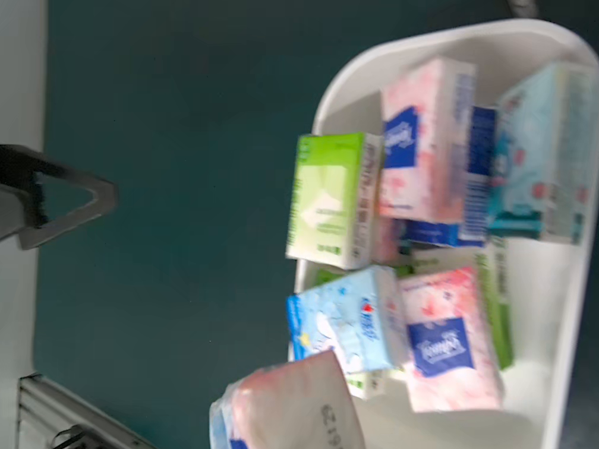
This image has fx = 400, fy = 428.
**Which of these is closer to the viewer: the light blue pack located at (346, 316) or the small pink pack located at (429, 101)?
(A) the small pink pack
(B) the light blue pack**
A

**how far apart the small pink pack located at (429, 101) and the light blue pack located at (346, 316)
(A) 2.6 cm
(B) 5.5 cm
(C) 11.6 cm
(D) 24.5 cm**
C

**is the small pink pack located at (429, 101) thinner than 5.8 cm across
(A) Yes
(B) No**
A

**How wide do my fingers need to spread to hold the light blue pack located at (346, 316)?
(A) 1.6 cm
(B) 7.3 cm
(C) 4.4 cm
(D) 2.7 cm**
B

